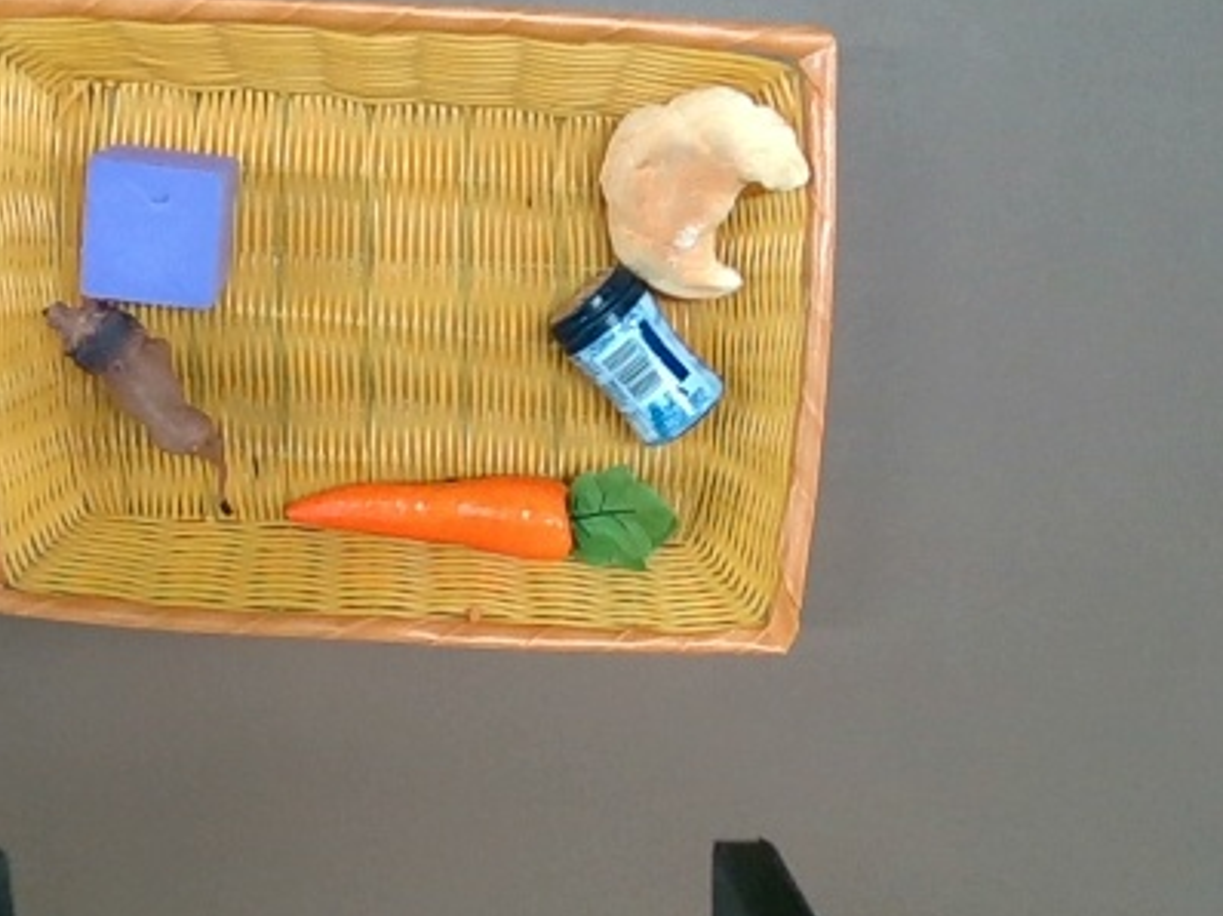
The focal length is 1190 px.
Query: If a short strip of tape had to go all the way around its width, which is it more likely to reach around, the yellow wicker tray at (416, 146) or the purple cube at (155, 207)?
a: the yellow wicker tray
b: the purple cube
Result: b
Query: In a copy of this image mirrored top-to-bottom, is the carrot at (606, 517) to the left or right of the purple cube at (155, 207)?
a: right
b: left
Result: a
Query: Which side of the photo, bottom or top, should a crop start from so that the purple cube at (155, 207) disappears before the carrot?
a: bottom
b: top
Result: b
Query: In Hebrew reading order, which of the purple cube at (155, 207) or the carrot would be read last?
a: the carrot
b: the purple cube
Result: b
